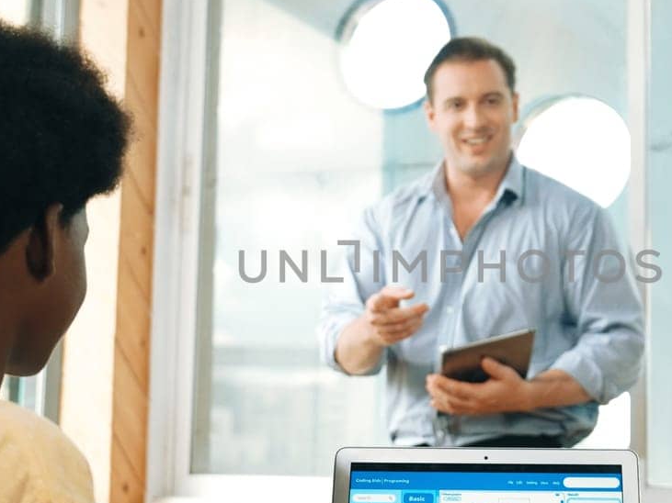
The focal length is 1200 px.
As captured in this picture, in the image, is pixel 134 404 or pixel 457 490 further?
pixel 134 404

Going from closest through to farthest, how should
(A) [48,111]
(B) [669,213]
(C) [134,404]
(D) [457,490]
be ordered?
(A) [48,111] → (D) [457,490] → (B) [669,213] → (C) [134,404]

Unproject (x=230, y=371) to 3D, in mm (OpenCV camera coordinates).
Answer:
(-313, 359, 3631)

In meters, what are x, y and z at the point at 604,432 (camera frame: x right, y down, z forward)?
(0.69, 0.47, 3.05)

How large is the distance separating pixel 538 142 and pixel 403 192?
0.39m

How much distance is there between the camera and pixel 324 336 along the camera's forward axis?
318 cm

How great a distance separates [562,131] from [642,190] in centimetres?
28

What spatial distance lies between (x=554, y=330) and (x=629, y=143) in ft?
1.77

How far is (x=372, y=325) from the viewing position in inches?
118

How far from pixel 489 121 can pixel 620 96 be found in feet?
1.17

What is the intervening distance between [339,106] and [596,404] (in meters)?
1.19

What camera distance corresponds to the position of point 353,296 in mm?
3223

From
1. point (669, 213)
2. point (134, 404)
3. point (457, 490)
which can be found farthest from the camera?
point (134, 404)

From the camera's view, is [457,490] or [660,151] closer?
[457,490]

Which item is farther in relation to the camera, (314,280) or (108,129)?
(314,280)

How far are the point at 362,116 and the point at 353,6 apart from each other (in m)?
0.33

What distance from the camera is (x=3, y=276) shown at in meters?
0.99

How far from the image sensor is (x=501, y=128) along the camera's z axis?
3144 mm

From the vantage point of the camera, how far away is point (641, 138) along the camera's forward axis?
307 centimetres

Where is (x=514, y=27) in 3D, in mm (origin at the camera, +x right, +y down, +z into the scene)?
(492, -620, 3286)

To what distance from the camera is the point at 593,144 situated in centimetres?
316

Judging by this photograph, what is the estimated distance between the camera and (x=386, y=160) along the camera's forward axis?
3421 millimetres

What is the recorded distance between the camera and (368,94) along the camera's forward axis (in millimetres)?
3475
